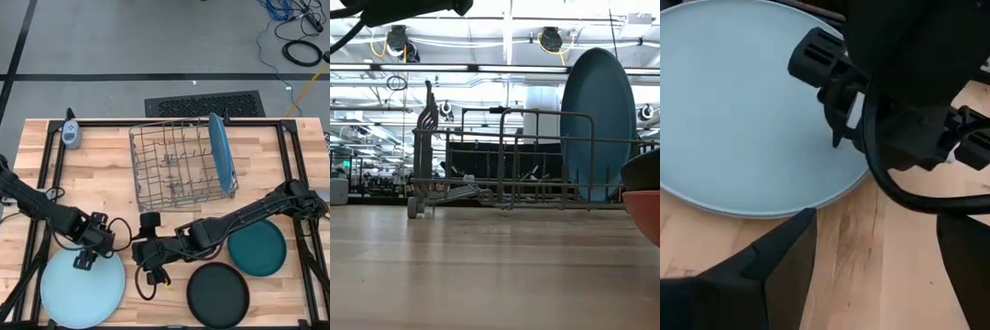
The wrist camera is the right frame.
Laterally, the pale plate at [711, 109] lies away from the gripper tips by 149 millimeters to the left.
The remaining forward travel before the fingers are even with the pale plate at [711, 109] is 203 millimeters.
